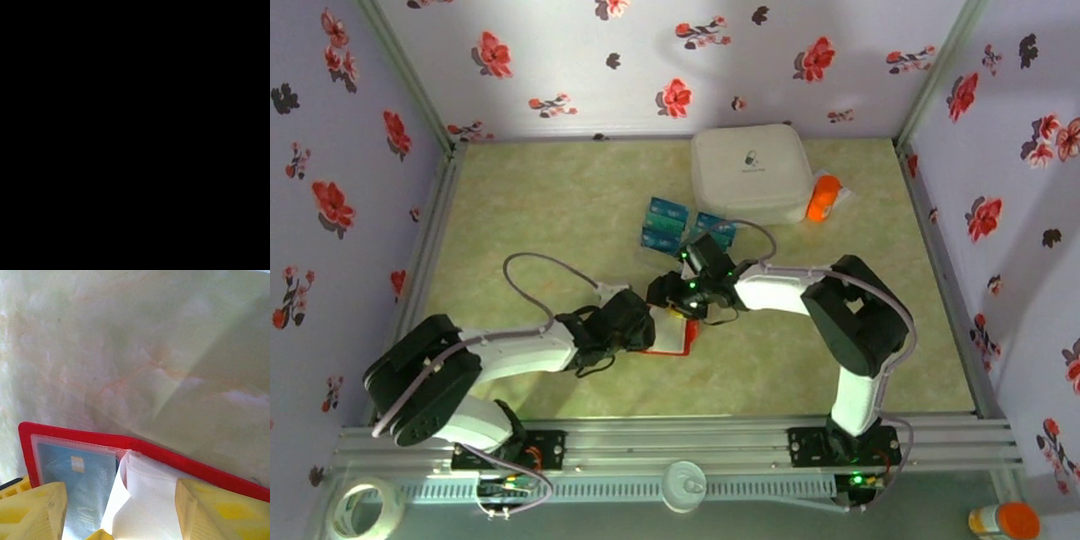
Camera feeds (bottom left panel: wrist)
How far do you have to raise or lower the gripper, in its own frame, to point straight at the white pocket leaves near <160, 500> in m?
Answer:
Shift 0.010 m down to line up.
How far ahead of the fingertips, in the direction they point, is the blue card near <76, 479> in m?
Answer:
0.034 m from the fingertips.
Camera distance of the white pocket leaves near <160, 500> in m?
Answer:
Approximately 0.100 m.
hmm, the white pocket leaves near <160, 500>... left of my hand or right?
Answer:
Right, I think.
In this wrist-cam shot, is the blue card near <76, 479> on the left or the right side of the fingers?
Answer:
Left.
